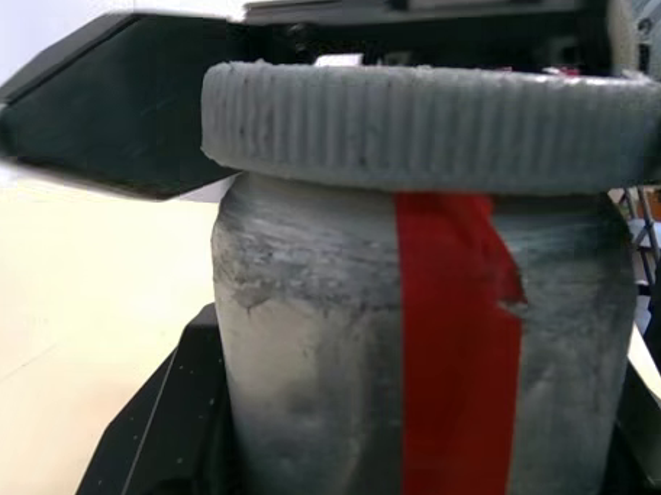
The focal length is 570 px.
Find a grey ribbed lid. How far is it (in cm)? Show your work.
Pixel: (608, 133)
Endpoints: (203, 122), (658, 137)
Size in pixels = sqrt((658 - 203)**2 + (137 - 122)**2) = 455 px
True size ~ 4.8 cm
Depth = focal length * true size / size in pixels = 570 * 4.8 / 455 = 6.0 cm
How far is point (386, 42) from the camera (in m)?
0.105
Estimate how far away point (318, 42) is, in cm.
10.8
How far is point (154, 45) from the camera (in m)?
0.076
